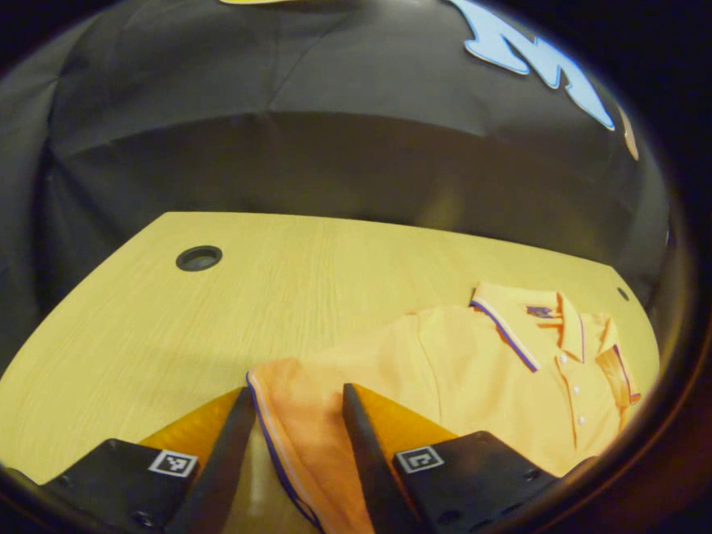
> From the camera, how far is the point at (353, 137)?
12.9 in
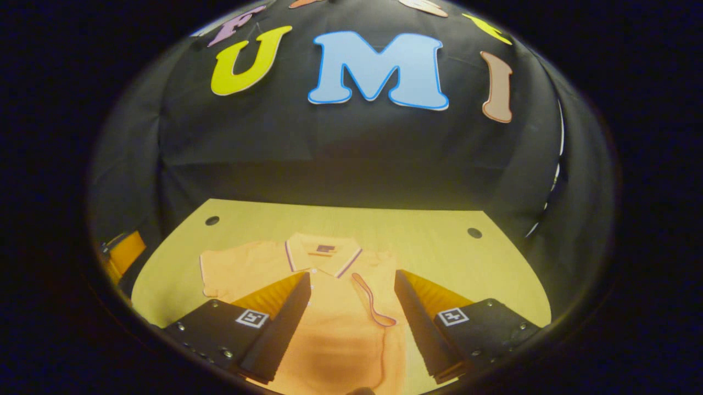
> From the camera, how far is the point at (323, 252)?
15.0 in
